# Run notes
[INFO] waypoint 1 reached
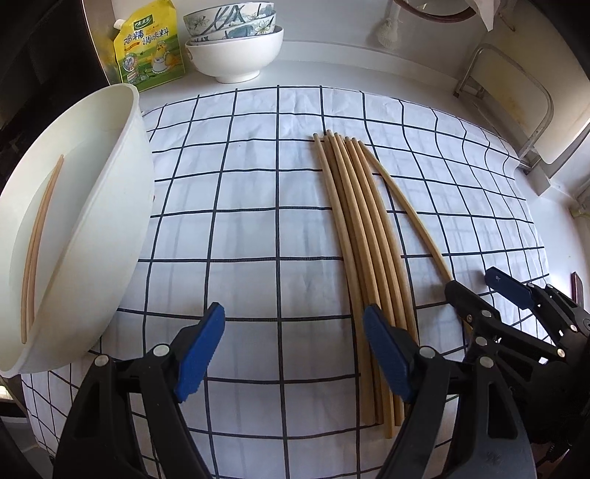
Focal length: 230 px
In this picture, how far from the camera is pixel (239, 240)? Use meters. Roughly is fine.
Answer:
about 0.15 meters
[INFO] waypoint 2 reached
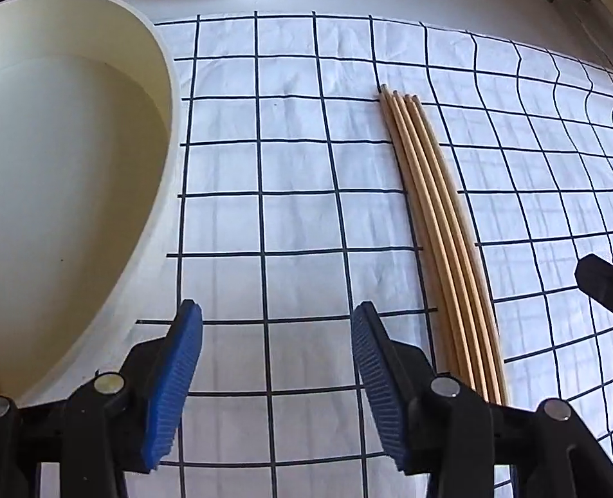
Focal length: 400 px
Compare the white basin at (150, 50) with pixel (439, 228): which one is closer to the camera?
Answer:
the white basin at (150, 50)
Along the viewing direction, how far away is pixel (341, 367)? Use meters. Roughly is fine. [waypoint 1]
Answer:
about 0.12 meters
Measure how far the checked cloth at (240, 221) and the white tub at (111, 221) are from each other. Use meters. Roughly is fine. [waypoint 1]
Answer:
about 0.09 meters
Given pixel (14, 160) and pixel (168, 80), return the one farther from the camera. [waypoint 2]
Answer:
pixel (14, 160)
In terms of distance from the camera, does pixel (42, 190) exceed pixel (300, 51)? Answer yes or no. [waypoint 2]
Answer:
no
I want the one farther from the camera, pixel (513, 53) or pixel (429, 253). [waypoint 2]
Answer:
pixel (513, 53)
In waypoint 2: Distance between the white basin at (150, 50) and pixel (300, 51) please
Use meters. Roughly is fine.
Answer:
about 0.13 meters
